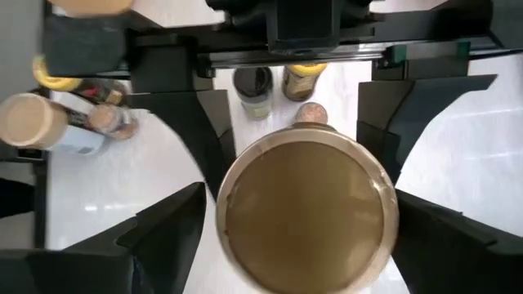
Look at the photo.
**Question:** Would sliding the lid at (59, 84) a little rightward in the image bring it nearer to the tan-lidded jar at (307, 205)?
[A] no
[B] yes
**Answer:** B

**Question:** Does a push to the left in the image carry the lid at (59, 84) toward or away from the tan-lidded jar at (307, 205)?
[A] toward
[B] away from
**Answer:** B

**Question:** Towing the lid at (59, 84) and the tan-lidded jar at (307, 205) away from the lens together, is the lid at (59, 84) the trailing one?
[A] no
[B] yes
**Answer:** A

